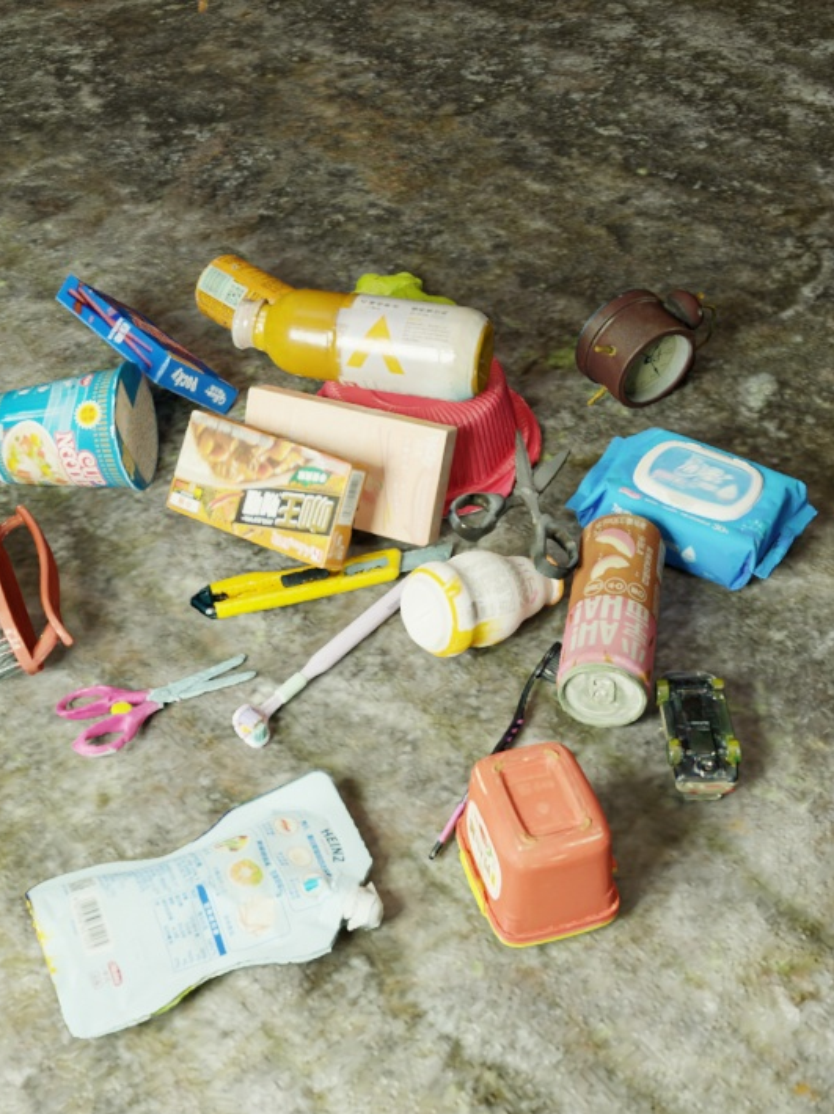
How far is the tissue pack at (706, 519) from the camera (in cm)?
101.2
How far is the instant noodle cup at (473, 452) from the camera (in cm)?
109.8
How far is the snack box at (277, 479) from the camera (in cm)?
102.0
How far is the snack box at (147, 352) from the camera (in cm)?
116.9
